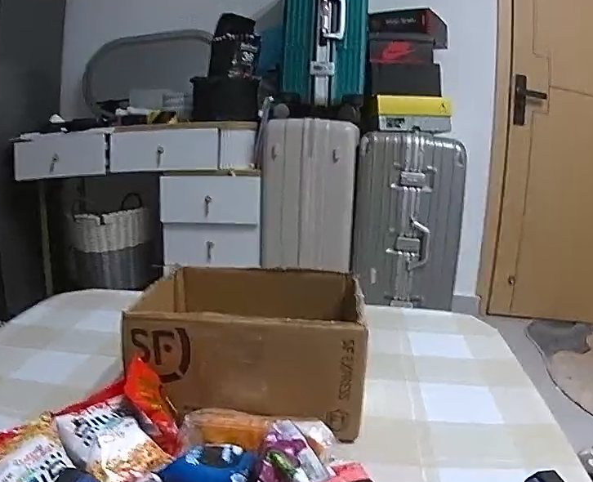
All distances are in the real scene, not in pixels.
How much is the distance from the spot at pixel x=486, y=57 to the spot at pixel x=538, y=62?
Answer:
1.1 ft
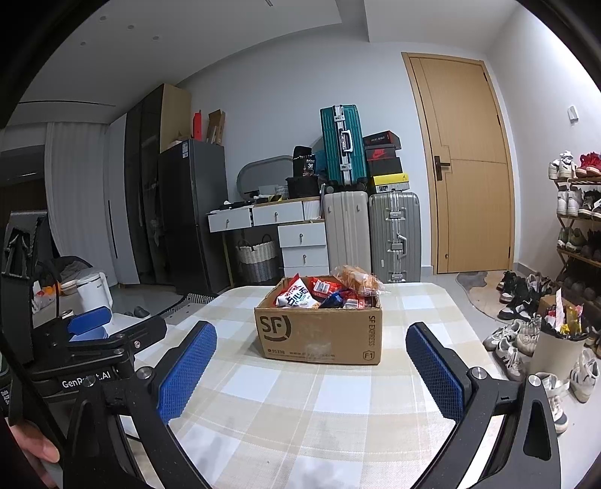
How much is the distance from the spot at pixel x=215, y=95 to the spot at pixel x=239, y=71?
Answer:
1.6 ft
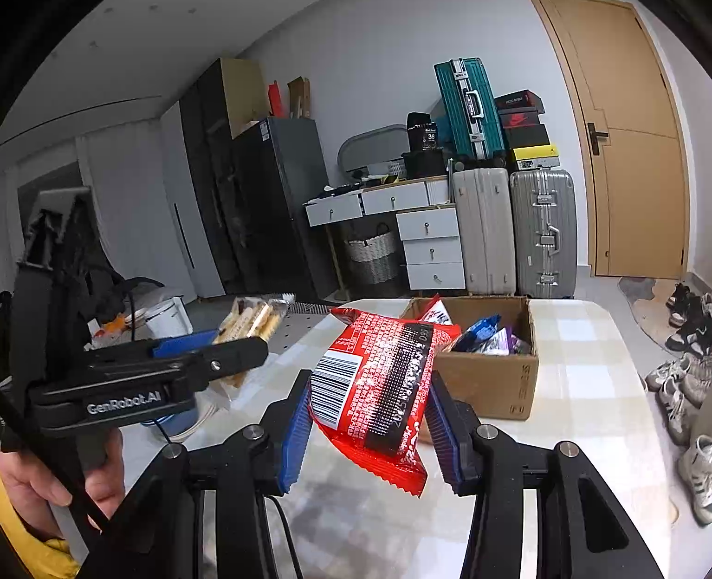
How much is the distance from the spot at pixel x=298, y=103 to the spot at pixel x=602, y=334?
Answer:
10.0 ft
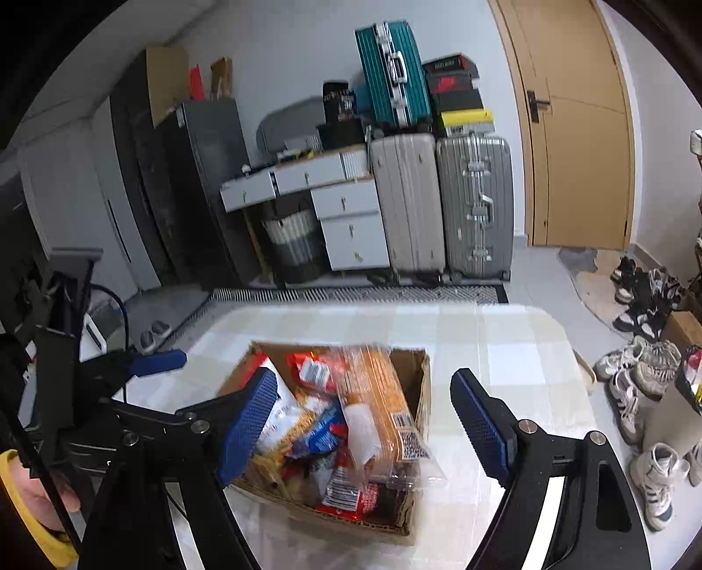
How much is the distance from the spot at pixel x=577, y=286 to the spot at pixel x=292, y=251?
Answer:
6.6 ft
